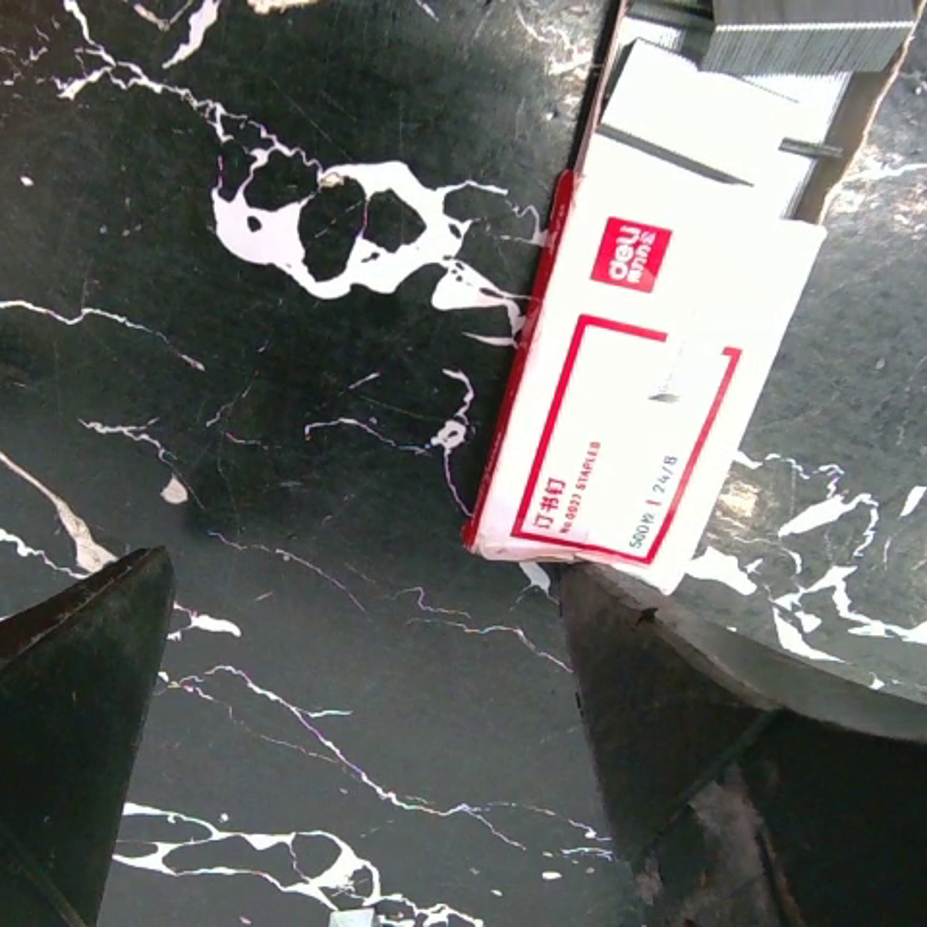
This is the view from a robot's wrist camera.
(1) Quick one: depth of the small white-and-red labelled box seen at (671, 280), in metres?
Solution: 0.116 m.
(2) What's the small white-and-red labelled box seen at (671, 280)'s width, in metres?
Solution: 0.040 m.
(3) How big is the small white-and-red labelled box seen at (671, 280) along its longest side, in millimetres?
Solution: 66 mm.
